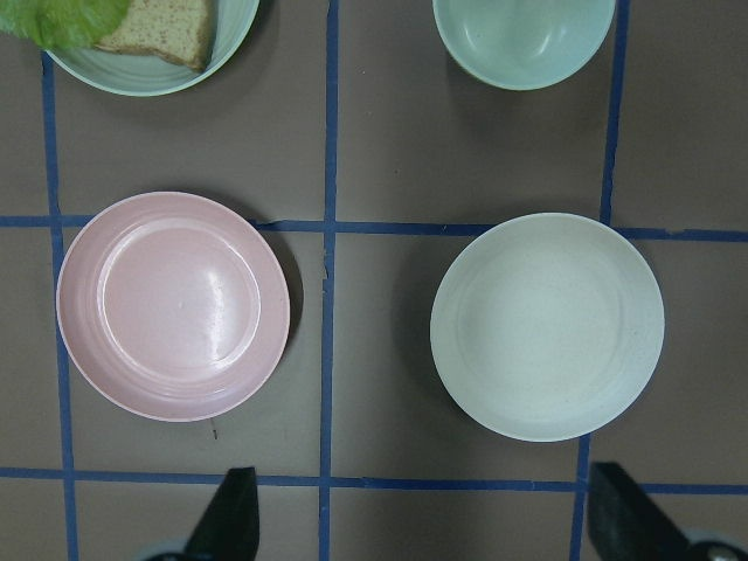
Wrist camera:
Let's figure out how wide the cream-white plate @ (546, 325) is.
7.9 inches
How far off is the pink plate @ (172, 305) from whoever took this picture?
19.4 inches
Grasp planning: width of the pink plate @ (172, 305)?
8.2 inches
